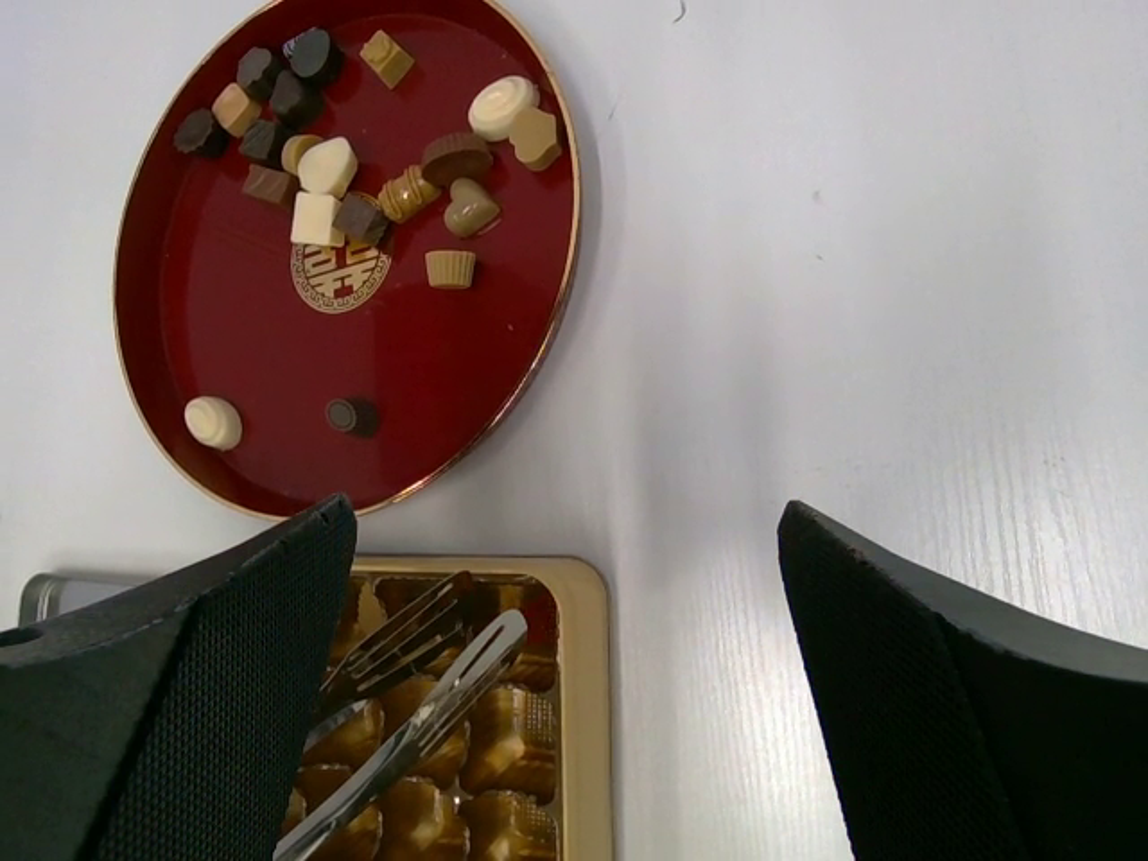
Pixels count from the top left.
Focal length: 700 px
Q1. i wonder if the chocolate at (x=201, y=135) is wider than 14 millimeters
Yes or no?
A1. Yes

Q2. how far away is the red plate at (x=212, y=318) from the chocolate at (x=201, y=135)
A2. 0.110 meters

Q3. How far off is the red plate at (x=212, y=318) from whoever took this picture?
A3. 0.424 meters

